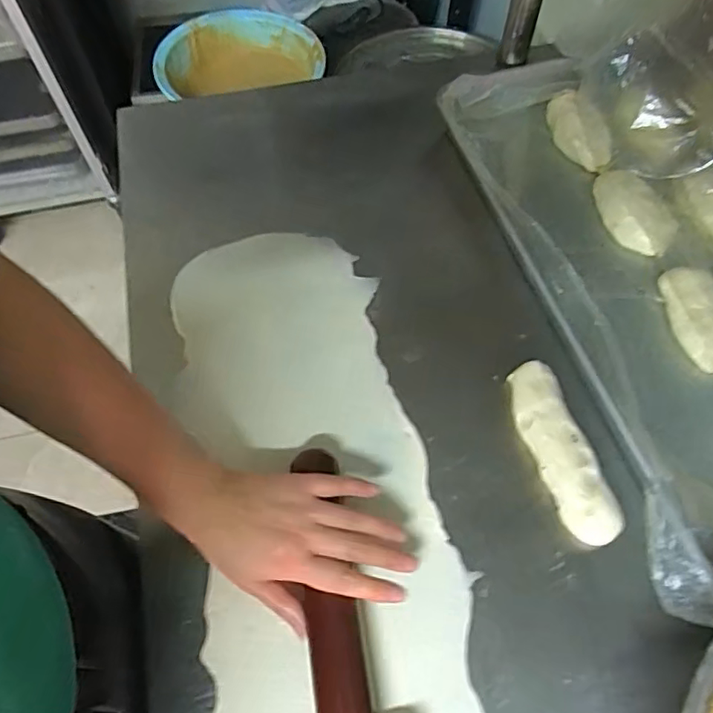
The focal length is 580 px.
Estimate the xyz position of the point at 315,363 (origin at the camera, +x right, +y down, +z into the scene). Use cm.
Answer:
(-4.0, 0.7, 55.2)

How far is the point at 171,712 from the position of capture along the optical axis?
1.384ft

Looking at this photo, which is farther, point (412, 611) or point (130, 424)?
point (412, 611)

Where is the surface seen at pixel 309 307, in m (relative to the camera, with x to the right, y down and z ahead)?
(-0.048, -0.050, 0.580)

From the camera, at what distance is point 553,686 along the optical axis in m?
0.43

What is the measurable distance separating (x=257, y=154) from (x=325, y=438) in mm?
417

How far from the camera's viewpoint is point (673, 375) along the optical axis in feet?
1.82

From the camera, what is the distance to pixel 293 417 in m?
0.52

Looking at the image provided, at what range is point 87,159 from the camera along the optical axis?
1.53 meters

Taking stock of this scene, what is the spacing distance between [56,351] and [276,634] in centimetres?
25.7

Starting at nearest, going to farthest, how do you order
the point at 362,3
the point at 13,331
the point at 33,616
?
the point at 33,616 → the point at 13,331 → the point at 362,3

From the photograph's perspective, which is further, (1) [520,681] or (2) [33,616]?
(1) [520,681]

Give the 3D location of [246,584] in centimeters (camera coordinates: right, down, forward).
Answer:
(-8.2, 16.9, 42.6)

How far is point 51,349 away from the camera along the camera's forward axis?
357mm

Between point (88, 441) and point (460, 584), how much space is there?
0.30 metres

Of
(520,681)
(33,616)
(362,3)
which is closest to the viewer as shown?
(33,616)

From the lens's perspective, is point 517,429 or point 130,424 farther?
point 517,429

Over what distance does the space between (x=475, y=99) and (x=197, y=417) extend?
45.0 cm

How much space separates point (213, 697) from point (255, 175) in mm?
580

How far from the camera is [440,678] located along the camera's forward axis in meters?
0.43

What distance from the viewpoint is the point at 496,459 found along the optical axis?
50.4 cm

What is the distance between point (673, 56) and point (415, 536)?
1.926ft

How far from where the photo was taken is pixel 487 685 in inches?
16.81
